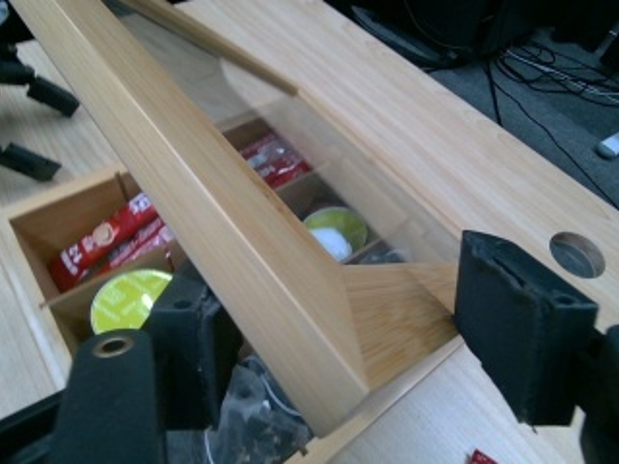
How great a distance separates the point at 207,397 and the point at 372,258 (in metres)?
0.197

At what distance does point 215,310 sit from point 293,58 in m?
0.485

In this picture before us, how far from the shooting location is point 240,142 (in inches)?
12.95

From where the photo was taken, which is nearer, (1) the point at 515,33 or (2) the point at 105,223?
(2) the point at 105,223

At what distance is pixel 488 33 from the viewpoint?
61.18 inches

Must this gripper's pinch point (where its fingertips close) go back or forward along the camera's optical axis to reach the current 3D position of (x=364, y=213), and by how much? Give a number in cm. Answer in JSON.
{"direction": "forward", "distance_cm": 18.4}

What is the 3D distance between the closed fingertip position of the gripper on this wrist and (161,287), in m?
0.165

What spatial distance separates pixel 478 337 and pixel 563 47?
229.6 cm

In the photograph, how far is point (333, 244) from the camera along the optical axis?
280 mm

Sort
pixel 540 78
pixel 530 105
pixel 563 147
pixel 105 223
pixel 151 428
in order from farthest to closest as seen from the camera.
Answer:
pixel 540 78
pixel 530 105
pixel 563 147
pixel 105 223
pixel 151 428

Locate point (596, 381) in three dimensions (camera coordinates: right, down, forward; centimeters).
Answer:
(4.4, 2.3, 6.4)

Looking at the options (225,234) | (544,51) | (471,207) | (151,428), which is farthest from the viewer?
(544,51)

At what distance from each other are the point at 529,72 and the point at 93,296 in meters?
1.957

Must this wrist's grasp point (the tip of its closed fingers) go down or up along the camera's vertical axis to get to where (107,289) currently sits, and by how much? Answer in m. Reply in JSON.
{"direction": "down", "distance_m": 0.023}

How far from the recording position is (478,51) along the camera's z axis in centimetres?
159.6

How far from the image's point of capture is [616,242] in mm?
386

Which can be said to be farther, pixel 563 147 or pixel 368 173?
pixel 563 147

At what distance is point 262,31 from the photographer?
533 millimetres

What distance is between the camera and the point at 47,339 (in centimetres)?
21.6

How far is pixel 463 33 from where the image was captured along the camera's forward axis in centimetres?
154.3

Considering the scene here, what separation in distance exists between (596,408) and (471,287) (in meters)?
0.033

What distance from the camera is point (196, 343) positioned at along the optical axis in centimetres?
7.0

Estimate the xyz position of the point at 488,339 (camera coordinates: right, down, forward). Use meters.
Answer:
(0.036, 0.022, 0.085)

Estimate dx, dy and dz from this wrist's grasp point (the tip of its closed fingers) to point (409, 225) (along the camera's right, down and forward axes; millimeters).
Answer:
(57, -13, 169)

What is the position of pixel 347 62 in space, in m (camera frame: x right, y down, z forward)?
(0.046, -0.206, 0.510)

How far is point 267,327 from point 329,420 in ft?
0.056

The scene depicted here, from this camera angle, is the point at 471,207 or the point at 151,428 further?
the point at 471,207
